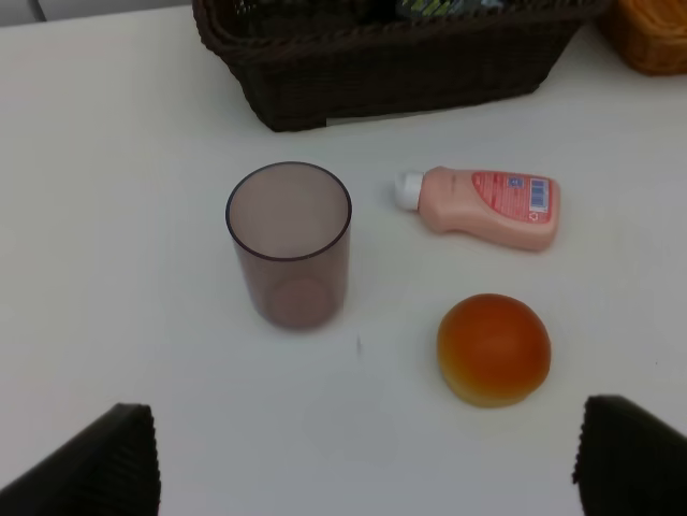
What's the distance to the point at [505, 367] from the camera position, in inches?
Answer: 14.6 inches
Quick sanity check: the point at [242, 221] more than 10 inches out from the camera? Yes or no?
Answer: yes
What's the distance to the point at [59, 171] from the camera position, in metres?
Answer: 0.493 metres
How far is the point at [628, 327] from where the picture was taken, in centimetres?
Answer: 42.9 centimetres
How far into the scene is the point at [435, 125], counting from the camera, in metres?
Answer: 0.526 metres
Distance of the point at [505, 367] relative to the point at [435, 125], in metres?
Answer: 0.231 metres
